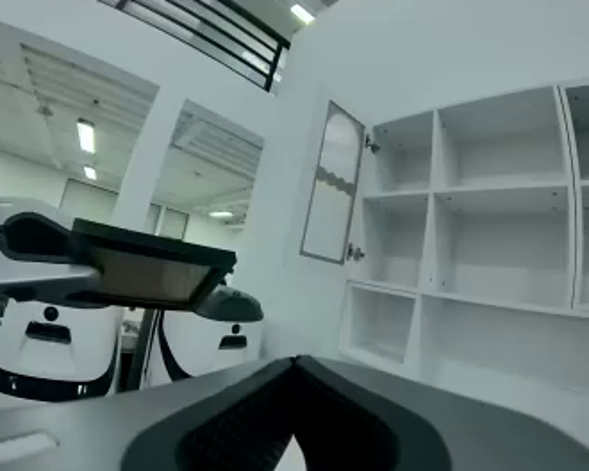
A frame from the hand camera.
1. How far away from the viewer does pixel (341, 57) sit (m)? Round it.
1.69 metres
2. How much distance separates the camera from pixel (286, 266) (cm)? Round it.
79 centimetres
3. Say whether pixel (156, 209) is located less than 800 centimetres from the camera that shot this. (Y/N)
Y
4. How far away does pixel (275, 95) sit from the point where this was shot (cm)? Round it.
232 centimetres
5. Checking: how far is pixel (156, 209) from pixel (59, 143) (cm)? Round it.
238 centimetres
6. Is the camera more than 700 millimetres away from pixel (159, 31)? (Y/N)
Y
